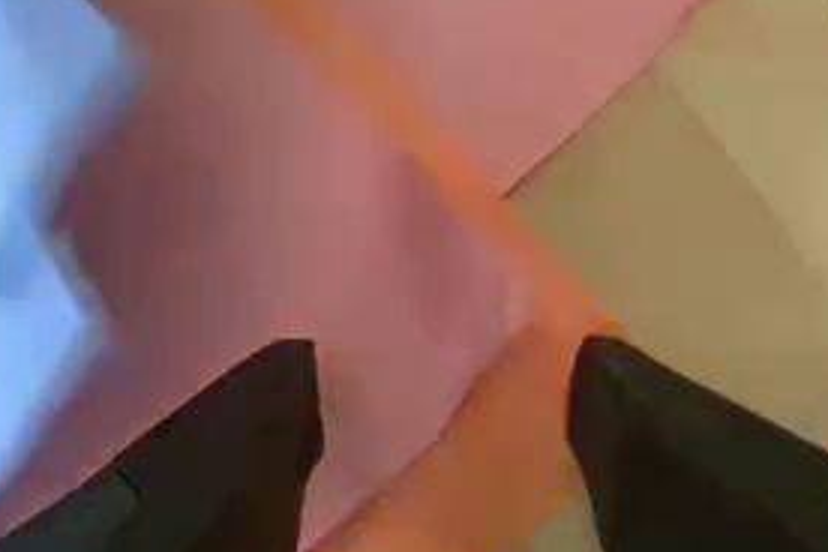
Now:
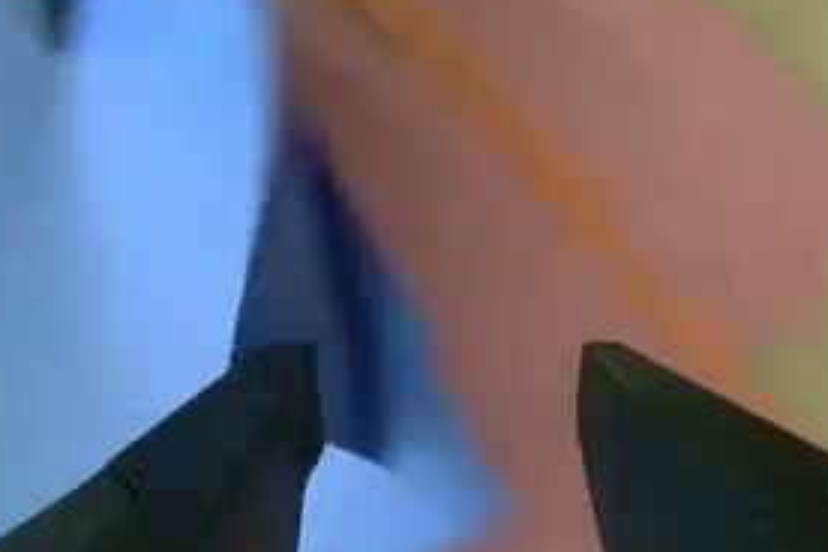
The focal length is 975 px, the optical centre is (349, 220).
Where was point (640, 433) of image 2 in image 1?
on the gripper
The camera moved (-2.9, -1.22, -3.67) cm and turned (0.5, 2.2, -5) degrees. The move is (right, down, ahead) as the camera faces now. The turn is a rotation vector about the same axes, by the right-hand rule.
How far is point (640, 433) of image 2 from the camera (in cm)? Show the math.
Same point in image 1: it moves with the camera, so can't triangulate
Depth by eye: about 8.7 cm
